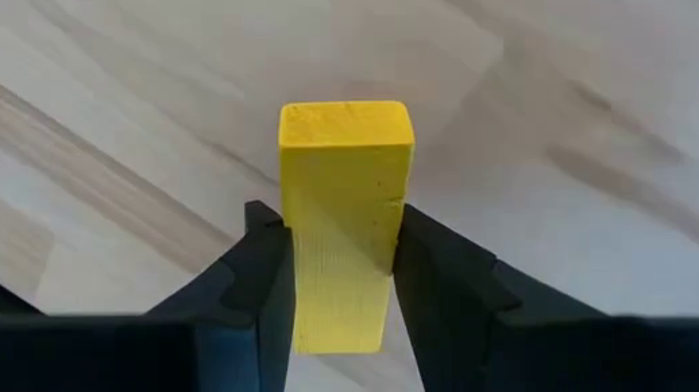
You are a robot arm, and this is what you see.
**Question:** What's the grasp width for the yellow block @ x=346, y=140?
a: 40 mm b: 75 mm c: 22 mm
**Answer:** c

